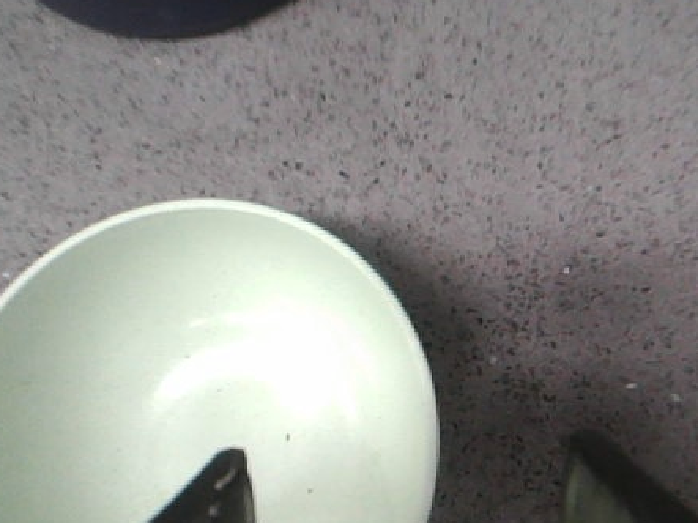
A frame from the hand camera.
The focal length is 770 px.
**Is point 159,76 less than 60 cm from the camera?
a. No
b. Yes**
b. Yes

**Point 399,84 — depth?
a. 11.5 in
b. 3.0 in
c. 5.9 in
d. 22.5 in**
a. 11.5 in

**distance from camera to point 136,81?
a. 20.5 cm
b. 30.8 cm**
b. 30.8 cm

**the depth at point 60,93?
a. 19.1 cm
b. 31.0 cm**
b. 31.0 cm

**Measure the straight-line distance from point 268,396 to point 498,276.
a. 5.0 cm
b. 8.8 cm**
b. 8.8 cm

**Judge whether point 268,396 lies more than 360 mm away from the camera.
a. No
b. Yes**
a. No

